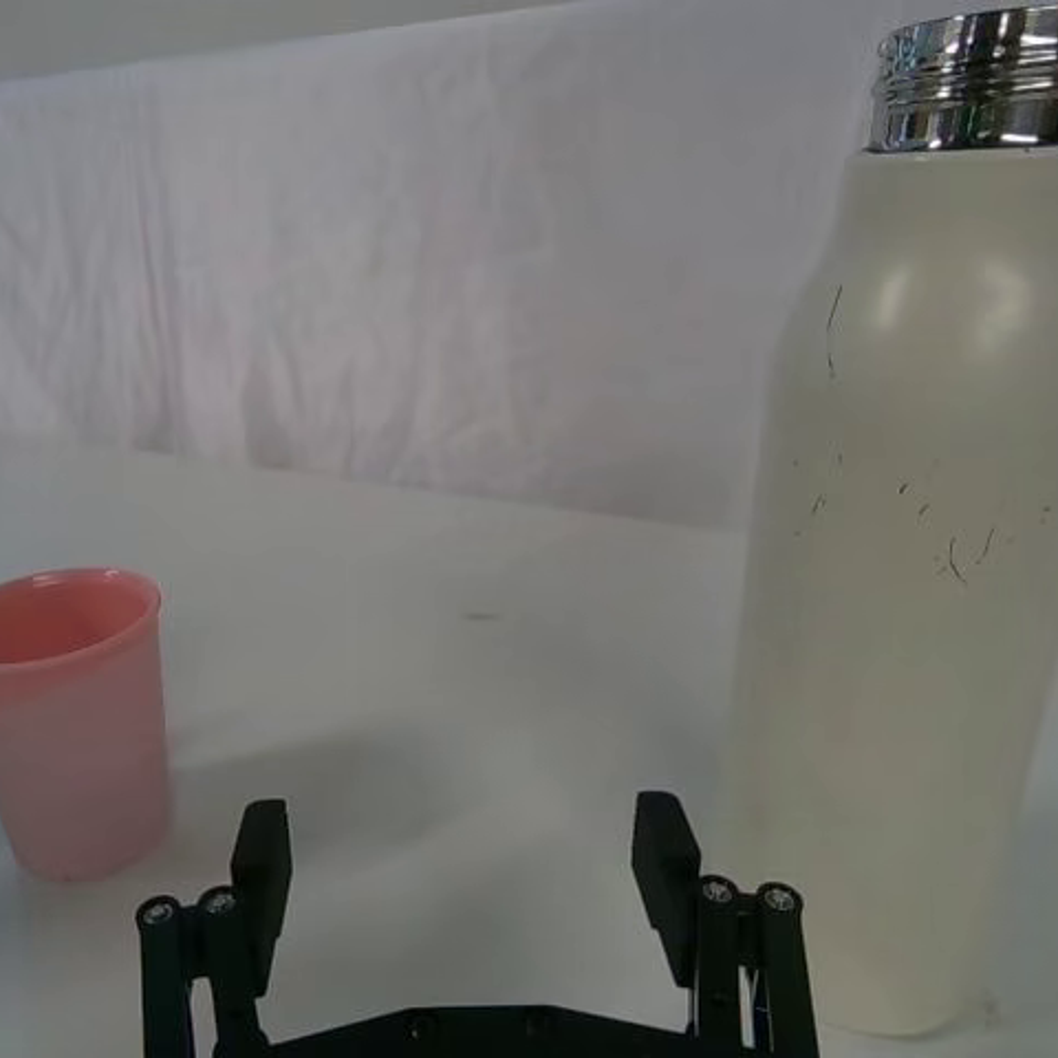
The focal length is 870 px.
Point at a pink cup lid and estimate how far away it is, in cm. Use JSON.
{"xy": [56, 717], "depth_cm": 24.9}
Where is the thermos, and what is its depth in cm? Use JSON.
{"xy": [937, 532], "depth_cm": 16.2}
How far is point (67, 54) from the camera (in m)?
1.020
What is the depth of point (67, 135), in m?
0.746
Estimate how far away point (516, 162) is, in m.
0.573
